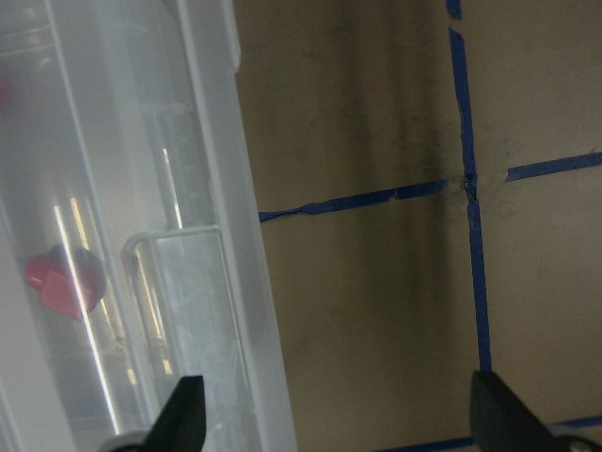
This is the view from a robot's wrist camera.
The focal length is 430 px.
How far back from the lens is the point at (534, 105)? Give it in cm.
32.7 cm
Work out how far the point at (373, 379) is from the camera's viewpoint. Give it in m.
0.381 m
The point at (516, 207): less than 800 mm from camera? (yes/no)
Yes
